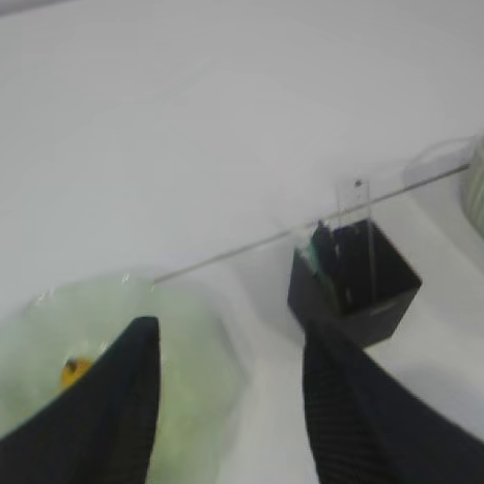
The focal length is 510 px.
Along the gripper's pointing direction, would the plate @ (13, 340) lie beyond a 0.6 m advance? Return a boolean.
false

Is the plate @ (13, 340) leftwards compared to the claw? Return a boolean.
true

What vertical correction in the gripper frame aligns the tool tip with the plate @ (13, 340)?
down: 0.183 m

